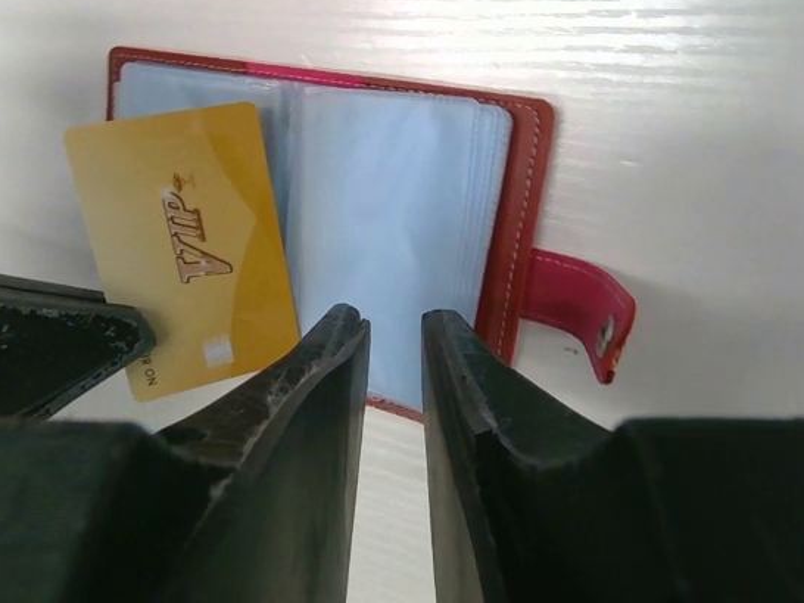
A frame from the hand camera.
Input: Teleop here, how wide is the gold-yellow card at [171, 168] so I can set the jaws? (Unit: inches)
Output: Roughly 2.1in.
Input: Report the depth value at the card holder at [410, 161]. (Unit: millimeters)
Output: Roughly 187mm.
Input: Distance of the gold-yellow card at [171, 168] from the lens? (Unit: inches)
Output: Roughly 7.3in.
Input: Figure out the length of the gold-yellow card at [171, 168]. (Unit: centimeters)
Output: Around 8.4cm long.
